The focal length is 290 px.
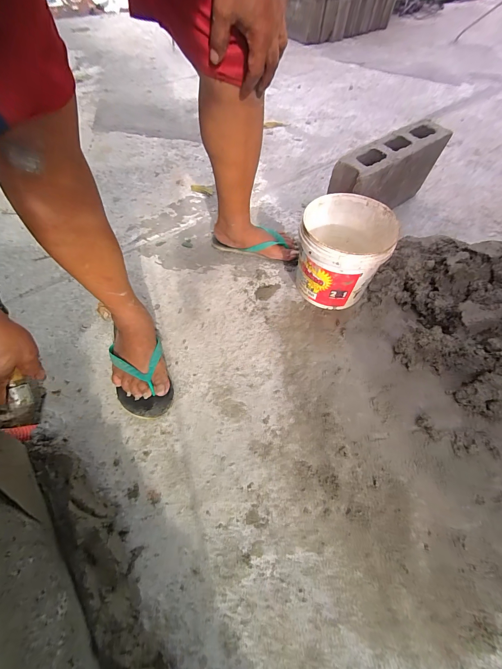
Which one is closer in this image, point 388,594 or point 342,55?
point 388,594

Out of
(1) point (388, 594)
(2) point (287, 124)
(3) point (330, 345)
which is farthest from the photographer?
(2) point (287, 124)

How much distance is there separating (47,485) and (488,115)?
7.215 ft

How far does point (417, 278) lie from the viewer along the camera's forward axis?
27.94 inches

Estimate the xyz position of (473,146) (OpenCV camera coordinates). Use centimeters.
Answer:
(95.3, -80.5, 124.2)

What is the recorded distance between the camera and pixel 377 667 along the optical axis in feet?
1.26

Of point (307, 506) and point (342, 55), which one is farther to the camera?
point (342, 55)

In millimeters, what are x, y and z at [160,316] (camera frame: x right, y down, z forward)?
(-213, -43, 683)

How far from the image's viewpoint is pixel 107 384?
1.949 feet

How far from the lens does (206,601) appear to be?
1.384 feet

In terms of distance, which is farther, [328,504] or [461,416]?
[461,416]

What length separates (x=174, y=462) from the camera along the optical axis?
519 mm

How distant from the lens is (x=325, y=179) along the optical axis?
1046 mm

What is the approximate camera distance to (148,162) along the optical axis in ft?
3.50

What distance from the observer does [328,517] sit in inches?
18.70

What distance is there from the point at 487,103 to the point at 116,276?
210.3 centimetres

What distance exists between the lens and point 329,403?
1.905 feet

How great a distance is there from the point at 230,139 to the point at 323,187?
59.1 centimetres

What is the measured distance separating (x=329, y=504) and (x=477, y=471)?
27.5 centimetres

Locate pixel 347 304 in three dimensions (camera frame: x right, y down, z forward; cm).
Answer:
(23.8, -7.3, 71.4)

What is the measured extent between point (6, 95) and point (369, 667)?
77.5 cm

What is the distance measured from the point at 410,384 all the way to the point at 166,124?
1.39 m

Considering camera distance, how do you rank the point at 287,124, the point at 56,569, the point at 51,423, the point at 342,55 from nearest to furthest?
the point at 56,569, the point at 51,423, the point at 287,124, the point at 342,55
